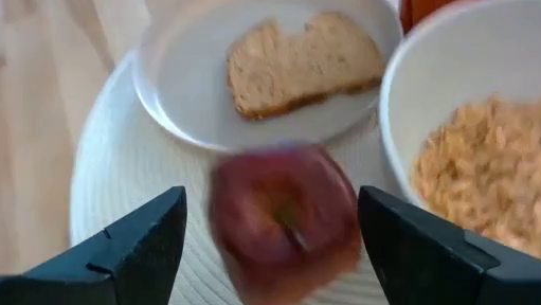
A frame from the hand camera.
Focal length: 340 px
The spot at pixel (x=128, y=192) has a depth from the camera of 8 inches.
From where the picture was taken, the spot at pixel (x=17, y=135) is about 10 inches away.
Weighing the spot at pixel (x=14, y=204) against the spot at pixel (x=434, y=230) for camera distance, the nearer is the spot at pixel (x=434, y=230).
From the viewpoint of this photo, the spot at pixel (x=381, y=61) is 9 inches away.
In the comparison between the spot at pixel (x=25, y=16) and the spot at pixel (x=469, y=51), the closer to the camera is the spot at pixel (x=469, y=51).
